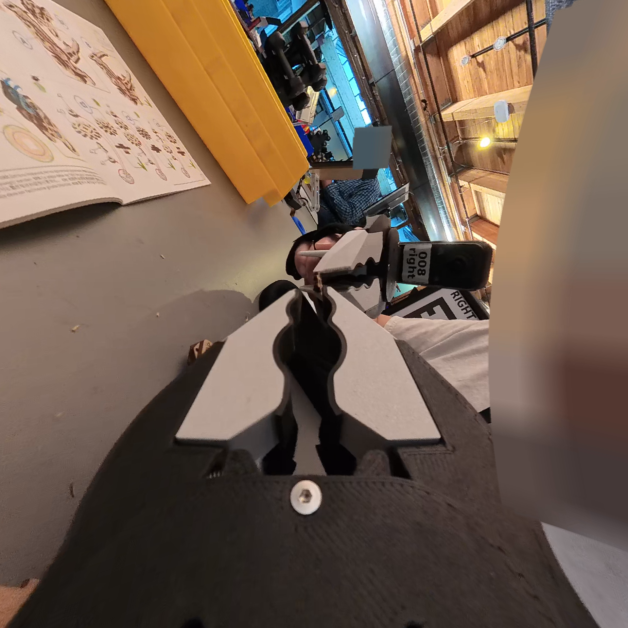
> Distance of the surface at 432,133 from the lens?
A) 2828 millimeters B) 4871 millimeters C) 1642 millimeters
B
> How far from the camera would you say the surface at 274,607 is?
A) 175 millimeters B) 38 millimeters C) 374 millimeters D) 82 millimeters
B
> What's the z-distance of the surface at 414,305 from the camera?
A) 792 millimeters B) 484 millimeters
A
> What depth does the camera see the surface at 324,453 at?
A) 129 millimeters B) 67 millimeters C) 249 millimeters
C
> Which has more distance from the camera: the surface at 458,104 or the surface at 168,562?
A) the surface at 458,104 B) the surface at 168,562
A
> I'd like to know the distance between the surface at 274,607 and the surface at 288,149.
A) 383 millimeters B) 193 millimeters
A
